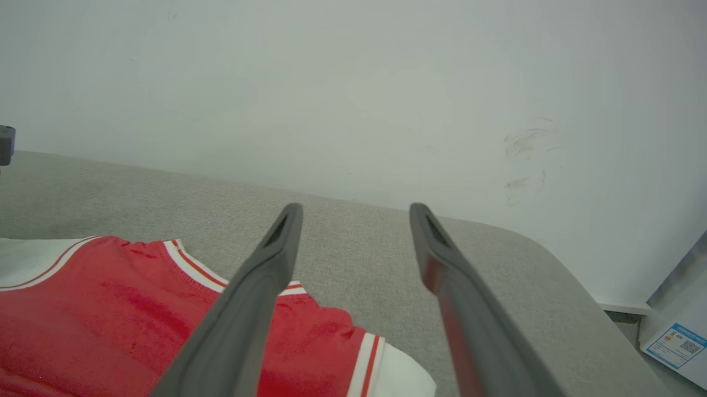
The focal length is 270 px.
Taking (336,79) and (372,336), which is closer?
(372,336)

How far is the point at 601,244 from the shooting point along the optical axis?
648mm

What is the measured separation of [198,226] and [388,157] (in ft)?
1.316

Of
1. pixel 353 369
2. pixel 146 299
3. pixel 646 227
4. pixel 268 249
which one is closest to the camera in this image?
pixel 268 249

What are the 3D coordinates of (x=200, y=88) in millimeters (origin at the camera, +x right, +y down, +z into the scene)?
(-319, -229, 564)

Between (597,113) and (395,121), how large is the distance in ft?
1.333

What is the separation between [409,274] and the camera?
1.003ft

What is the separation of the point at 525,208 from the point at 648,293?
0.498 m

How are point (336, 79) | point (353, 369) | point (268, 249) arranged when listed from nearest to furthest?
point (268, 249) → point (353, 369) → point (336, 79)

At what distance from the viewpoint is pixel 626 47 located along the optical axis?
466 mm

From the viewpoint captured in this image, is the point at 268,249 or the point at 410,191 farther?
the point at 410,191

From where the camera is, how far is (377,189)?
24.92 inches

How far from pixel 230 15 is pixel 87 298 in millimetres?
519

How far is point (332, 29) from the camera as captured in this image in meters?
0.498

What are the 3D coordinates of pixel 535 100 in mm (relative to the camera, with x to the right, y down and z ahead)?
(363, -190, 521)

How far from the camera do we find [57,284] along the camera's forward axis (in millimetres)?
215

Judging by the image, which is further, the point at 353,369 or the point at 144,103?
the point at 144,103

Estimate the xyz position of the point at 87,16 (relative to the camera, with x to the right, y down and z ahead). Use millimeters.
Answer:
(-544, -372, 519)

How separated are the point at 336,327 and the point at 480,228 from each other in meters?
0.333

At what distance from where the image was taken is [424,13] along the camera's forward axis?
0.475 m

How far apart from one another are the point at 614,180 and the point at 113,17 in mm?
1120

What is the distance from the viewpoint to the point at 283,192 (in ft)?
1.497

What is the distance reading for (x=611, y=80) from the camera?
493 millimetres
